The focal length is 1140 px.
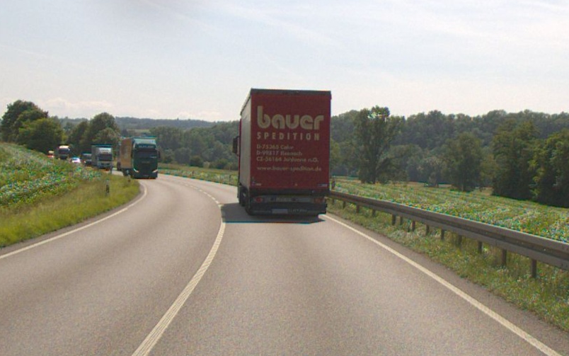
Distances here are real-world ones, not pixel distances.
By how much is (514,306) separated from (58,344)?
219 inches

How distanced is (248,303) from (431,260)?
285 inches

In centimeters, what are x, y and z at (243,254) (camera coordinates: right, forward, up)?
(-74, 2081, -132)

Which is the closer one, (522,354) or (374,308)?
(522,354)

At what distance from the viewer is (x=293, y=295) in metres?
14.2

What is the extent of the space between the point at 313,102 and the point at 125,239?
38.5 ft

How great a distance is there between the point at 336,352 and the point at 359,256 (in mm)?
10616

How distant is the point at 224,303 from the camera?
13214 millimetres

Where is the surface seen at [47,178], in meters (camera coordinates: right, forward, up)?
(-13.84, 67.67, 0.01)

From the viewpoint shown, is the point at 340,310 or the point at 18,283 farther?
the point at 18,283

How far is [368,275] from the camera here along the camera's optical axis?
16929 millimetres

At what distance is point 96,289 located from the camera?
1493cm

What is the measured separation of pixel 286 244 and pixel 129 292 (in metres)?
9.76

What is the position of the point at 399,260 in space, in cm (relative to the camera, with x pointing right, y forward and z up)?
(198, 1963, -137)

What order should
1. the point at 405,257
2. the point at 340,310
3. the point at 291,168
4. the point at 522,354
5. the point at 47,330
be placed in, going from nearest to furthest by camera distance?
1. the point at 522,354
2. the point at 47,330
3. the point at 340,310
4. the point at 405,257
5. the point at 291,168

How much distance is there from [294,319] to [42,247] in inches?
462

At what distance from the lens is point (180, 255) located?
20586 mm

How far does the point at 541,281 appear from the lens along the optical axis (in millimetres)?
14233

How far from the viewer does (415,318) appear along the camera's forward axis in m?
12.0

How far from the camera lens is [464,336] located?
10.8m

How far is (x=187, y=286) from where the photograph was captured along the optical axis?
14.9 metres

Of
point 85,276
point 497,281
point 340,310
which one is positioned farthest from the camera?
point 85,276

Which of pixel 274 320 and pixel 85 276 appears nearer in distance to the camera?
pixel 274 320
